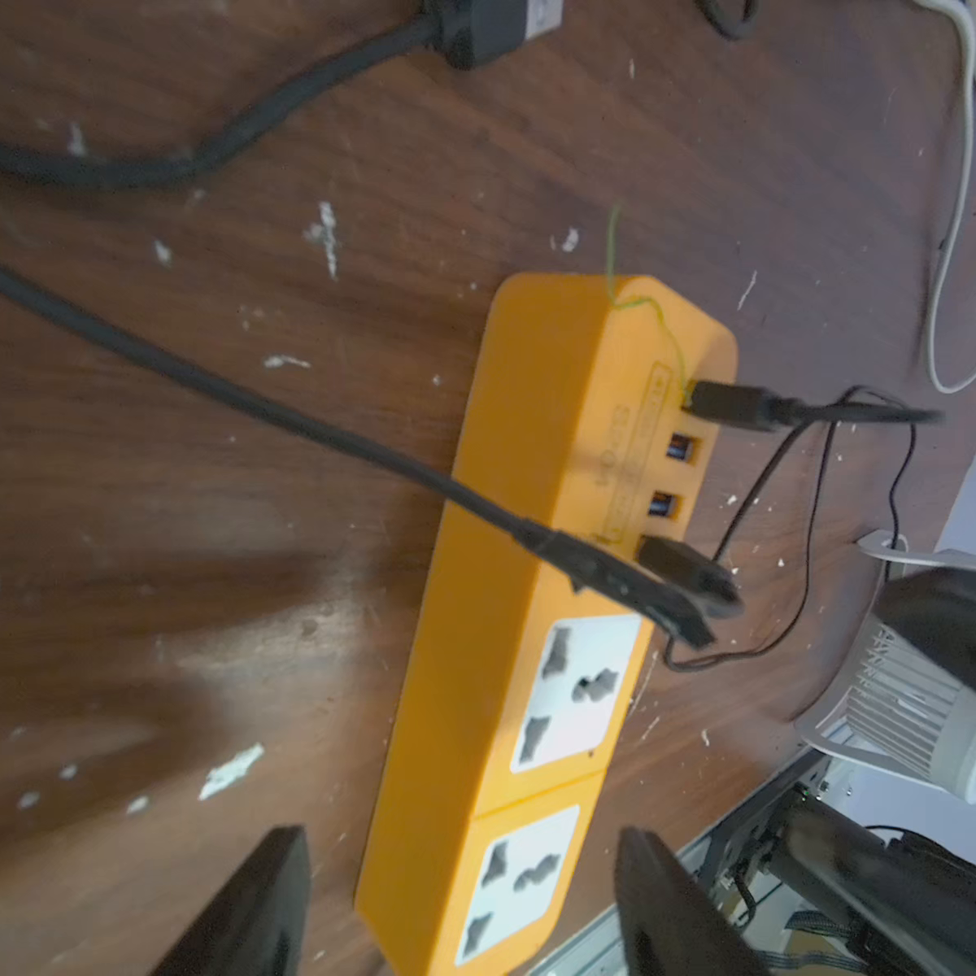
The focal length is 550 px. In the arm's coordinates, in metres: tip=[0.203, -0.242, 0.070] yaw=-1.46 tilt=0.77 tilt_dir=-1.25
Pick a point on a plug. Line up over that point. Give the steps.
Plug: at (465, 42)
Where the gripper would land: (328, 714)
Offset right in the picture: about 0.028 m
Offset up in the picture: about 0.122 m
Picture right, in the arm's axes = (cos(yaw), sin(yaw)) = (cos(-1.46), sin(-1.46)) = (0.111, -0.994)
Picture up, in the arm's axes = (-sin(yaw), cos(yaw)) = (0.994, 0.111)
Move = offset right * picture right + offset up * picture up = 0.028 * (0.111, -0.994) + 0.122 * (0.994, 0.111) = (0.124, -0.014) m
Target = tip + move = (0.203, -0.242) + (0.124, -0.014) = (0.327, -0.256) m
Length of the move = sqrt(0.124^2 + (-0.014)^2) = 0.125 m
Lined up before the move (within 0.02 m)? 0.125 >= 0.02, so no
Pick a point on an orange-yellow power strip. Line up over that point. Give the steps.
Orange-yellow power strip: at (584, 449)
Where the gripper would land: (328, 714)
Offset right in the picture: about 0.036 m
Offset up in the picture: about 0.057 m
Picture right, in the arm's axes = (cos(yaw), sin(yaw)) = (cos(-1.46), sin(-1.46)) = (0.111, -0.994)
Picture up, in the arm's axes = (-sin(yaw), cos(yaw)) = (0.994, 0.111)
Move = offset right * picture right + offset up * picture up = 0.036 * (0.111, -0.994) + 0.057 * (0.994, 0.111) = (0.061, -0.029) m
Target = tip + move = (0.203, -0.242) + (0.061, -0.029) = (0.264, -0.271) m
Length of the move = sqrt(0.061^2 + (-0.029)^2) = 0.068 m
Lined up before the move (within 0.02 m)? 0.068 >= 0.02, so no
